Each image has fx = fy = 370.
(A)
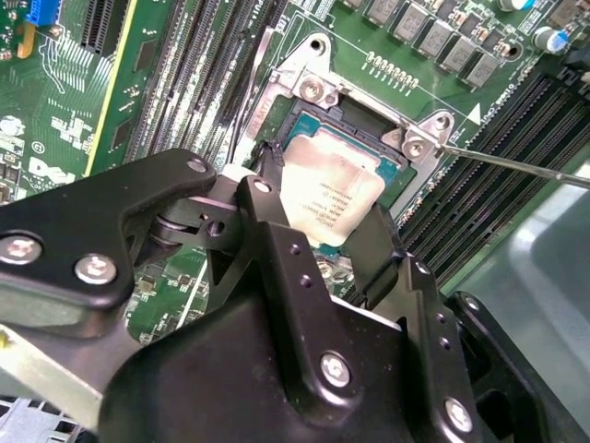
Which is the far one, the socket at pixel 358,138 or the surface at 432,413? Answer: socket at pixel 358,138
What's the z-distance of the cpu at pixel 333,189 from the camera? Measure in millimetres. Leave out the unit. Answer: 149
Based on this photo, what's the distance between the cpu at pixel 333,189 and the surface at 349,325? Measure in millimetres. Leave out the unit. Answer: 73
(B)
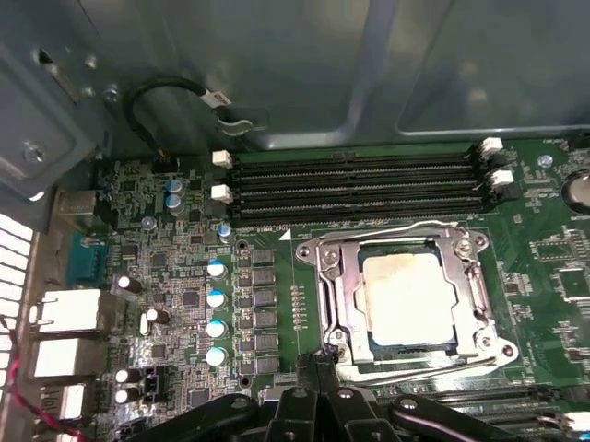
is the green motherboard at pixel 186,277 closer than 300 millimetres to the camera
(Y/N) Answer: Y
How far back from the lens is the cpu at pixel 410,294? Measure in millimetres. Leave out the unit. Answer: 179
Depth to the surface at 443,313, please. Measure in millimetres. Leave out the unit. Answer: 176
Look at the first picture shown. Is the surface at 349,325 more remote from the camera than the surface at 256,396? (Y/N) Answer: Y
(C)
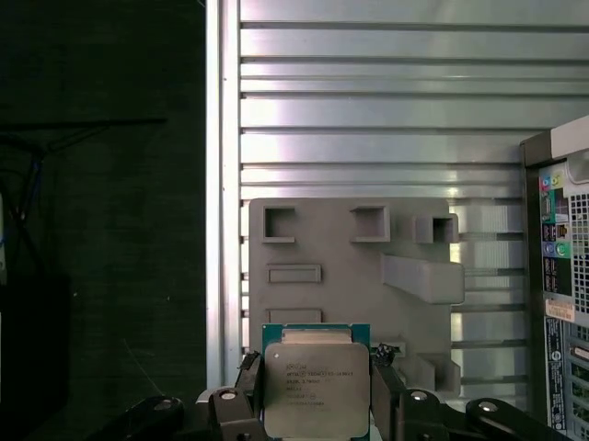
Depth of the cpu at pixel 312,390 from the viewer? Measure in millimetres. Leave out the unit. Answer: 147
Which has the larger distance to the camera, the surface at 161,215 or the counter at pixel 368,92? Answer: surface at 161,215
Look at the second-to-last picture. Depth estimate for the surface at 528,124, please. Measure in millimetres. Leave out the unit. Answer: 213
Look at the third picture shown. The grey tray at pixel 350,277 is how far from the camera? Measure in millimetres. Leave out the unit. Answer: 392
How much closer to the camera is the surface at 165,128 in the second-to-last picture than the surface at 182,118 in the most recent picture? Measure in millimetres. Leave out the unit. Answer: 1041
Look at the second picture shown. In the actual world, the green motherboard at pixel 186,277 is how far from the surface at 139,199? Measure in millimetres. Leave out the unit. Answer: 54
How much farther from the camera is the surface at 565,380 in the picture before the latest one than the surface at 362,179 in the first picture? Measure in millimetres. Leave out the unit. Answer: 28
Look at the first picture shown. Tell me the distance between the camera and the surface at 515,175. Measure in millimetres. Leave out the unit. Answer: 152
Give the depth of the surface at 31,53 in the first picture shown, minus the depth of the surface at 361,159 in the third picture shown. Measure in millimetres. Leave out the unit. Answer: -271
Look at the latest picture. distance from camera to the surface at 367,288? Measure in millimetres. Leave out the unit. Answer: 392
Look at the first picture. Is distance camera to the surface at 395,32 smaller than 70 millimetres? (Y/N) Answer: N
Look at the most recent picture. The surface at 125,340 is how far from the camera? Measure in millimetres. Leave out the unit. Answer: 1200
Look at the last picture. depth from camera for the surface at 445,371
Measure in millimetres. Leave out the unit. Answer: 370
